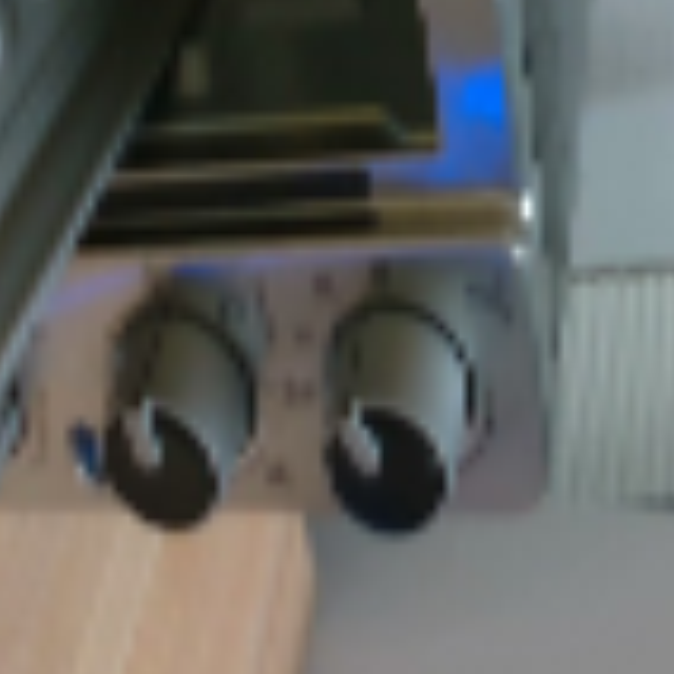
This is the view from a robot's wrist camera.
the depth at pixel [374, 251]?
A: 281 mm B: 187 mm
=> A
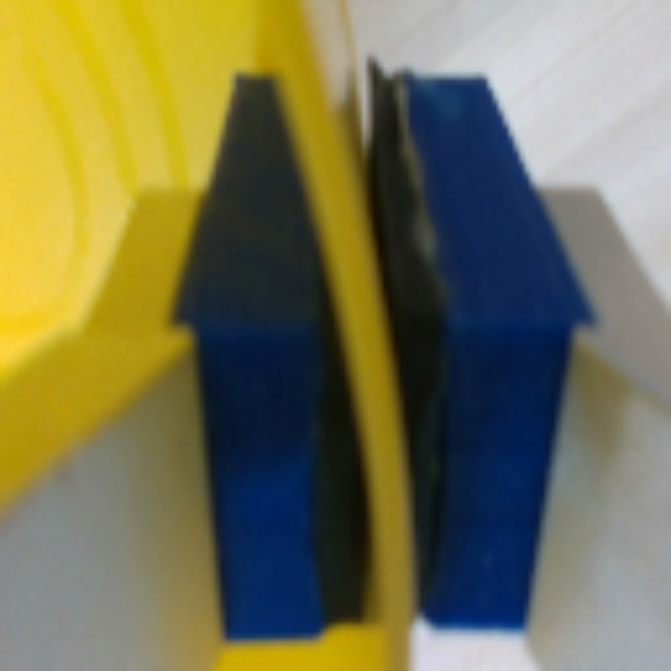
the depth at pixel [516, 107]?
A: 90 mm B: 163 mm
=> B
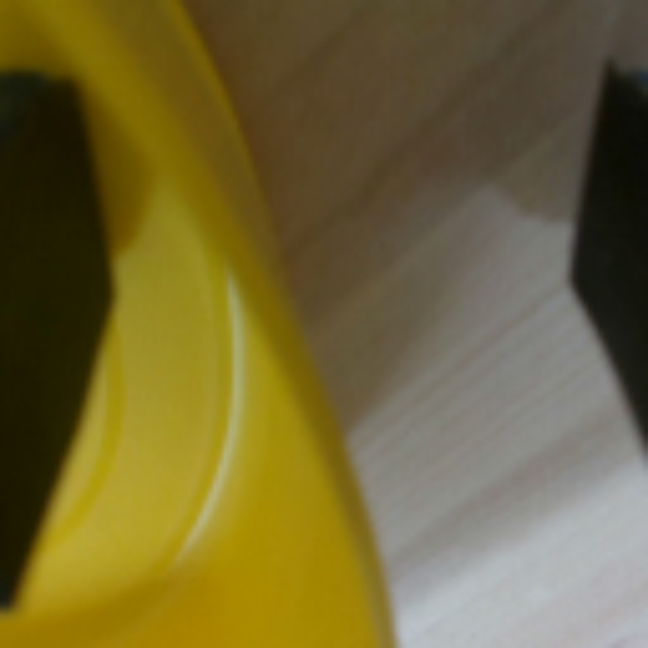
the depth at pixel [625, 549]?
A: 164 mm B: 103 mm C: 413 mm D: 260 mm
=> B
